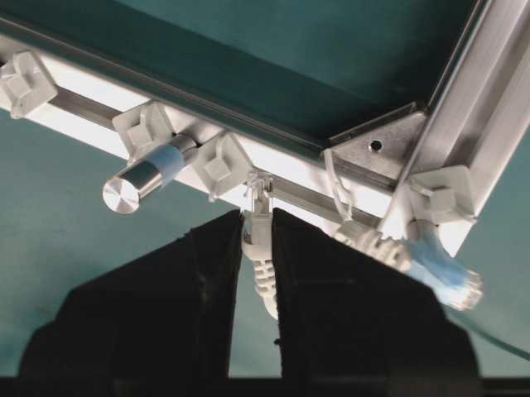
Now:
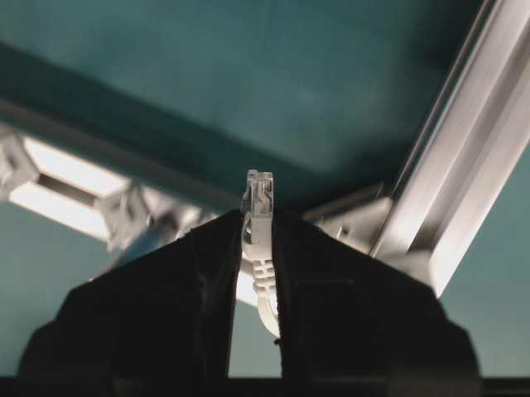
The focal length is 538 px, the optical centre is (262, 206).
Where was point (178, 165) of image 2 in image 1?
[198, 88]
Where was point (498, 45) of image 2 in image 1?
out of view
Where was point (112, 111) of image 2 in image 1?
[128, 33]
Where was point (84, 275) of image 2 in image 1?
[103, 212]
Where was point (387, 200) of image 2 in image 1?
[421, 114]
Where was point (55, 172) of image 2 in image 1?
[70, 90]
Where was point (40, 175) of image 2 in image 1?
[58, 94]
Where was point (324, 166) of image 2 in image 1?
[352, 83]
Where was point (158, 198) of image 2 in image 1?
[178, 115]
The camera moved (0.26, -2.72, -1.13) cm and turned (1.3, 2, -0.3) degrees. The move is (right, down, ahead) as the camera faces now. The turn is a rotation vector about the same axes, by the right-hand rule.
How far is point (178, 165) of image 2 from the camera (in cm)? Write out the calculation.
In image 1: (198, 88)
Lens distortion: small
Corrected for the turn = (198, 88) rotated by (-1.3, -2, 0.3) degrees = (180, 100)
Shift in y = 100 - 165 = -65 px
Pixels from centre = 100 - 206 = -106 px
Depth = (focal length · move down - pixels from centre · move ahead) / shift = (538 · (-2.72) - (-106) · (-1.13)) / (-65) = (-1463.36 - 119.78) / (-65) = -1583.14 / (-65) = 24.4 cm
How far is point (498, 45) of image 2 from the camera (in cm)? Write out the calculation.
In image 1: out of view, so can't triangulate
Estimated depth ≈ 18.0 cm
